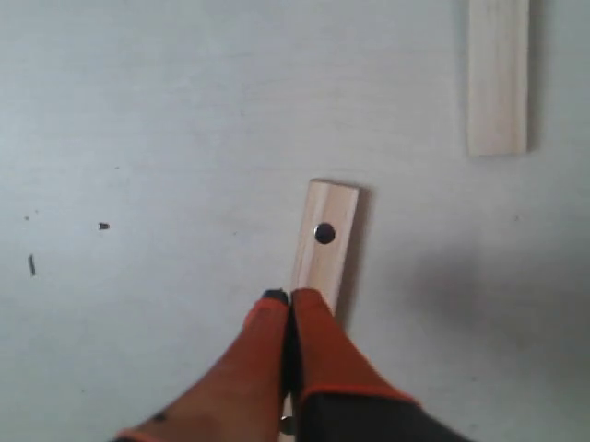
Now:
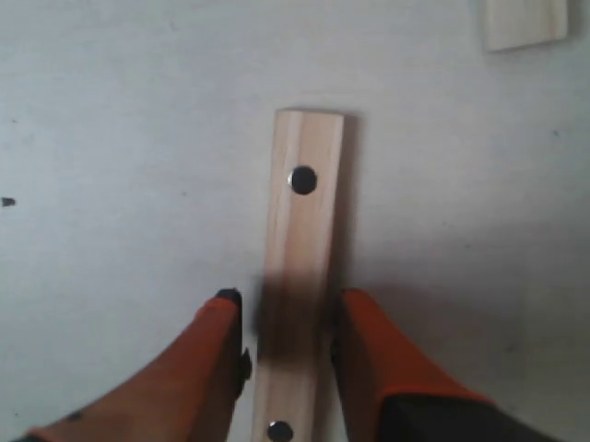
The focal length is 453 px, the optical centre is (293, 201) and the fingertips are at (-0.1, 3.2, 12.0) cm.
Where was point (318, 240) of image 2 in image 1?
[332, 278]
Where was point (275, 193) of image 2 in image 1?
[302, 241]
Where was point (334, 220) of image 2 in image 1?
[345, 265]
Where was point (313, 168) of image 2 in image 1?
[333, 226]
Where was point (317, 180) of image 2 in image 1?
[335, 234]
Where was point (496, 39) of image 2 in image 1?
[474, 148]
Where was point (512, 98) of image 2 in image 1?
[485, 190]
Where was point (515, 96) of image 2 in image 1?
[488, 189]
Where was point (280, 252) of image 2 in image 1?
[304, 283]
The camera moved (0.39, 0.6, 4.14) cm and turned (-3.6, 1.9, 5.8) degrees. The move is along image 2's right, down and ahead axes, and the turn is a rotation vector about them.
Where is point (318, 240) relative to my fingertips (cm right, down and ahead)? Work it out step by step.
Same point in image 1: (332, 278)
Lens distortion: small
Without the rotation = (332, 278) rotated by (3.6, -1.9, -5.8) degrees = (323, 245)
Shift in x = 323 - 318 = 5 px, too small to triangulate
Estimated depth ~ 11.5 cm
Right of the camera = (x - centre x) * depth / focal length = (318 - 293) * 11.5 / 453 = 0.6 cm
Down from the camera = (y - centre y) * depth / focal length = (240 - 201) * 11.5 / 453 = 1.0 cm
Offset = (right, down, depth) - fingertips = (0.6, 1.0, 11.5) - (-0.1, 3.2, 12.0) = (0.7, -2.2, -0.5) cm
If I closed now, would that point be between the fingertips? no
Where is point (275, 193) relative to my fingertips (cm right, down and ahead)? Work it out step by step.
Same point in image 1: (302, 241)
Lens distortion: small
Without the rotation = (302, 241) rotated by (3.6, -1.9, -5.8) degrees = (290, 212)
Shift in y = 212 - 193 = 19 px
Pixels from centre = 212 - 201 = 11 px
Depth = (focal length * move down - pixels from centre * move ahead) / shift = (453 * 0.6 - 11 * 4.14) / 19 = (271.8 - 45.54) / 19 = 226.26 / 19 = 11.9 cm
Right of the camera = (x - centre x) * depth / focal length = (275 - 293) * 11.9 / 453 = -0.5 cm
Down from the camera = (y - centre y) * depth / focal length = (193 - 201) * 11.9 / 453 = -0.2 cm
Offset = (right, down, depth) - fingertips = (-0.5, -0.2, 11.9) - (-0.1, 3.2, 12.0) = (-0.4, -3.4, -0.1) cm
If I closed now, would that point be between the fingertips? no
